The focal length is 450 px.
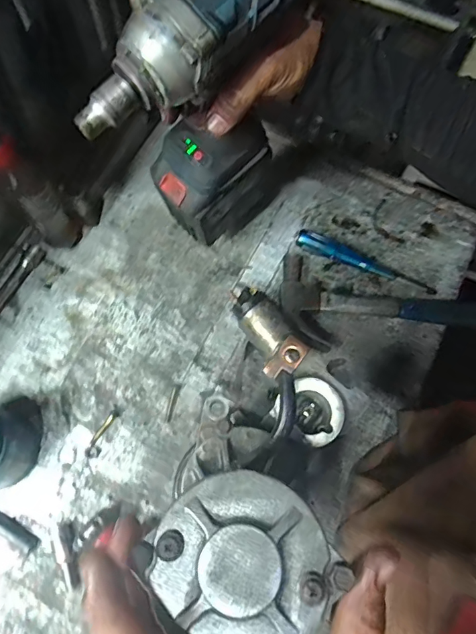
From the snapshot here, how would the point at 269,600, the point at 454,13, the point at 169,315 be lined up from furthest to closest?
the point at 454,13 > the point at 169,315 > the point at 269,600

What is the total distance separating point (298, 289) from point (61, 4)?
412 mm

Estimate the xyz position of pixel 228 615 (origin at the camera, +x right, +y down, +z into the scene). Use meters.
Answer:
(-0.004, 0.124, 0.188)

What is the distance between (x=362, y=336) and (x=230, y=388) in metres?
0.188

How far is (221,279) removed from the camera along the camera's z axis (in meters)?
0.627

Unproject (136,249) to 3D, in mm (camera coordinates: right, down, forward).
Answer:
(-142, -94, 636)

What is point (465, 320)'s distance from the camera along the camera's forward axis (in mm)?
602

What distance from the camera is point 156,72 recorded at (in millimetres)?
262

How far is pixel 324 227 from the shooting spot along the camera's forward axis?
2.143 feet

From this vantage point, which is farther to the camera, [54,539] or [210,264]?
[210,264]

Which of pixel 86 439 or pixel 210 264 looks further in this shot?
pixel 210 264

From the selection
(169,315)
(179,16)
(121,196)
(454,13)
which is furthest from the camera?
(454,13)

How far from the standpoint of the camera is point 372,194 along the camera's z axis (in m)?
0.677

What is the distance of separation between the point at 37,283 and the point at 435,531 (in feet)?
1.766

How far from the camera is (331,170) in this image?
691mm

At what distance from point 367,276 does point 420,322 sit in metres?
0.093

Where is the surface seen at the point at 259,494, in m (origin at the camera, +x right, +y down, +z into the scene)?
(0.010, 0.080, 0.205)

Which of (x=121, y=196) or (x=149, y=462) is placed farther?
(x=121, y=196)

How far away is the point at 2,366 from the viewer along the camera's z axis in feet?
1.896

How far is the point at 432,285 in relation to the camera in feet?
2.059

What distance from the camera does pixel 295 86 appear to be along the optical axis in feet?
1.121

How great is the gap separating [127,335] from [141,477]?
0.586ft

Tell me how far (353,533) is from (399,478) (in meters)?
0.080
